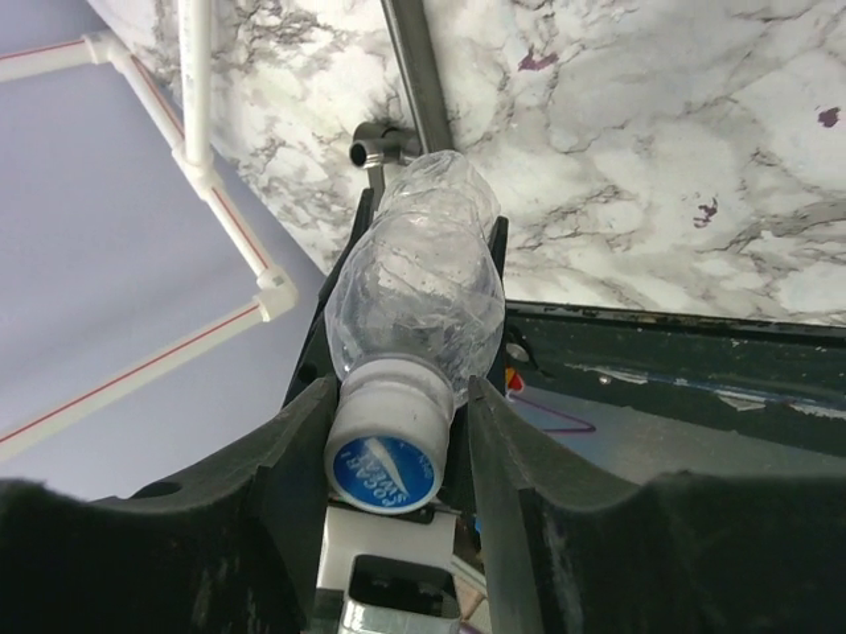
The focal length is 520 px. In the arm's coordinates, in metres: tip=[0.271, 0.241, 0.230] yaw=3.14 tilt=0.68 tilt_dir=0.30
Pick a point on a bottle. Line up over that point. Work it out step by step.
Bottle: at (415, 307)
Spot straight below the gripper: (702, 27)
Offset right in the picture ≈ -0.011 m
Offset up in the picture ≈ 0.007 m, after correcting for the viewing angle (in raw pixels, the point is below the landing spot)
Picture right, in the arm's axes = (cos(yaw), sin(yaw)) = (cos(3.14), sin(3.14)) = (-1.000, 0.002)
Picture up, in the arm's axes = (-sin(yaw), cos(yaw)) = (-0.002, -1.000)
Move = offset right × picture right + offset up × picture up = -0.011 × (-1.000, 0.002) + 0.007 × (-0.002, -1.000) = (0.011, -0.007) m
Target = tip + move = (0.271, 0.241) + (0.011, -0.007) = (0.282, 0.234) m
Distance to move = √(0.011² + (-0.007)²) = 0.013 m
Lined up to begin with (within 0.02 m)? 0.013 < 0.02, so yes
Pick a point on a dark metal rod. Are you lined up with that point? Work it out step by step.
Dark metal rod: at (418, 79)
Spot straight below the gripper: (702, 27)
Offset right in the picture ≈ -0.148 m
Offset up in the picture ≈ -0.076 m
Picture right, in the arm's axes = (cos(yaw), sin(yaw)) = (cos(3.14), sin(3.14)) = (-1.000, 0.002)
Picture up, in the arm's axes = (-sin(yaw), cos(yaw)) = (-0.002, -1.000)
Move = offset right × picture right + offset up × picture up = -0.148 × (-1.000, 0.002) + (-0.076) × (-0.002, -1.000) = (0.148, 0.076) m
Target = tip + move = (0.271, 0.241) + (0.148, 0.076) = (0.419, 0.317) m
Distance to move = √(0.148² + 0.076²) = 0.166 m
Lined up (within 0.02 m)? 0.166 ≥ 0.02, so no
